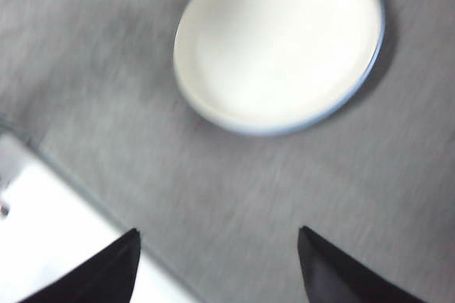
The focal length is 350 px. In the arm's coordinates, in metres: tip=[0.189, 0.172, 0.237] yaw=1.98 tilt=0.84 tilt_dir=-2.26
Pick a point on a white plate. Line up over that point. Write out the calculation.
White plate: at (278, 43)
Where the gripper would land: (328, 266)
Offset right in the image ~ -0.026 m
Offset up in the image ~ 0.223 m
Image right, in the arm's axes = (cos(yaw), sin(yaw)) = (cos(1.98), sin(1.98)) = (-0.398, 0.917)
Image up, in the arm's axes = (-sin(yaw), cos(yaw)) = (-0.917, -0.398)
Move = offset right * image right + offset up * image up = -0.026 * (-0.398, 0.917) + 0.223 * (-0.917, -0.398) = (-0.194, -0.113) m
New position = tip + move = (0.189, 0.172) + (-0.194, -0.113) = (-0.005, 0.059) m
Distance to move = sqrt((-0.194)**2 + (-0.113)**2) = 0.225 m
Already lined up (within 0.02 m)? 0.225 >= 0.02, so no
